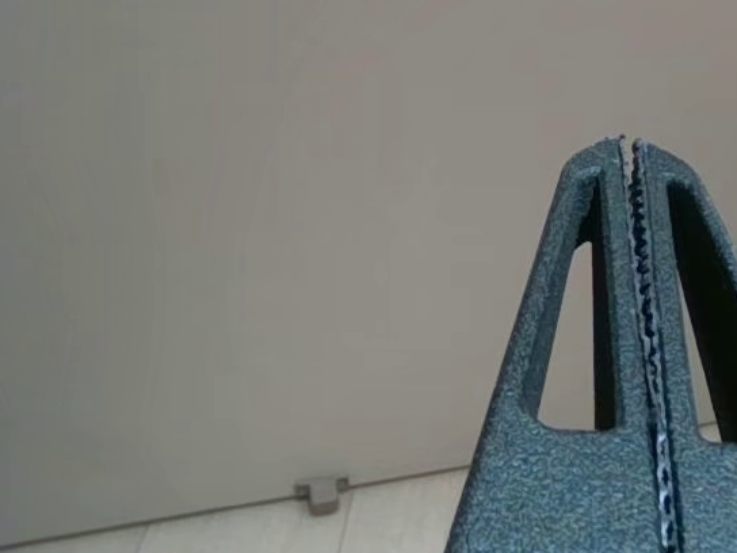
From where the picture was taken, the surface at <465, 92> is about 65 cm away.
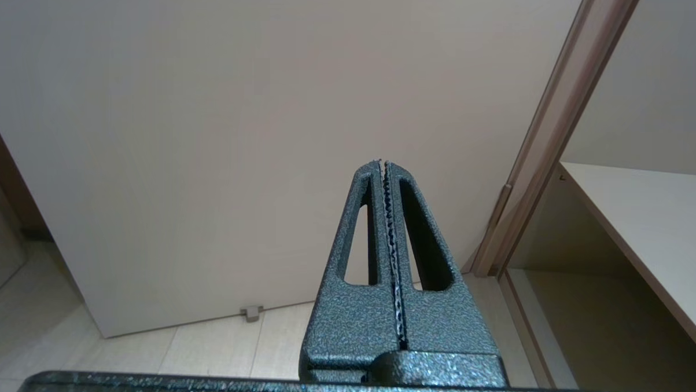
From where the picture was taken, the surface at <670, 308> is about 50 cm away.
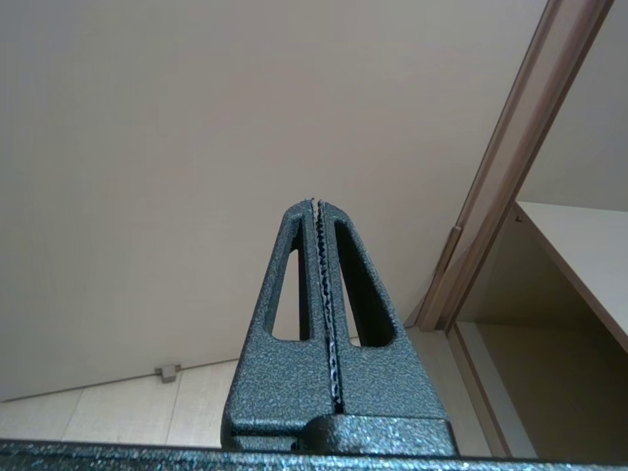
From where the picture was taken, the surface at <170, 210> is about 64 cm away.
